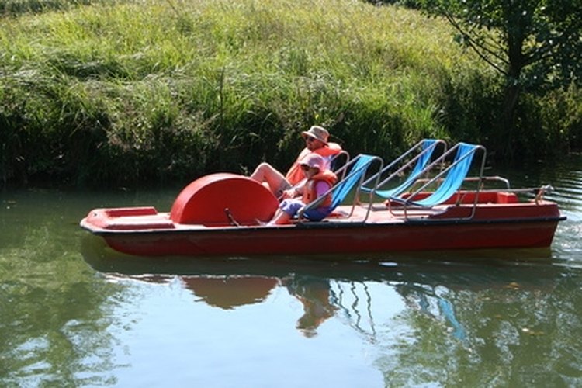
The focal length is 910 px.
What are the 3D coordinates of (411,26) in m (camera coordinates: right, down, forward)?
(3.38, -4.69, 25.47)

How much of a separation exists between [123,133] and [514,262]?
6633 mm

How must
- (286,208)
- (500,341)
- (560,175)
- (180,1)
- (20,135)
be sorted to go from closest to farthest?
(500,341), (286,208), (20,135), (560,175), (180,1)

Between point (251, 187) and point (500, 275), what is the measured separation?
115 inches

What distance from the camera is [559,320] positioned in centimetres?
834

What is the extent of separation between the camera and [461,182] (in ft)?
34.1

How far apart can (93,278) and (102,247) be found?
133cm

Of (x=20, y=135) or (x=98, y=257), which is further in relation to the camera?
(x=20, y=135)

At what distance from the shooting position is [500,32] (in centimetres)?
1903

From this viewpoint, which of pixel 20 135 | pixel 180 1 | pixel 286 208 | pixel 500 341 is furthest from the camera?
pixel 180 1

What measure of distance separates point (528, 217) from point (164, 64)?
834 centimetres

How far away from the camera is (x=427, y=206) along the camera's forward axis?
10.8 meters

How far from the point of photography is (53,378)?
673cm

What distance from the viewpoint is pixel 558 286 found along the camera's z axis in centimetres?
949

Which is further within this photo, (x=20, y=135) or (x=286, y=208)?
(x=20, y=135)

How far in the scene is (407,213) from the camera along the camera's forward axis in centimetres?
1082

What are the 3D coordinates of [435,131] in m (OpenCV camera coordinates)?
(2.80, -1.21, 17.58)

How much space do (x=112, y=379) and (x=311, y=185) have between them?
156 inches

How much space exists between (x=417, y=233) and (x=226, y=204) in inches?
87.7

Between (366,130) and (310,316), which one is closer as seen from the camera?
(310,316)

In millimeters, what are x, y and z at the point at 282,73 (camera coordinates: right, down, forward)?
(-169, -2280, 17156)

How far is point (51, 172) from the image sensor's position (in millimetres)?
14336

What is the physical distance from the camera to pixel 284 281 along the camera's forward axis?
31.2 feet
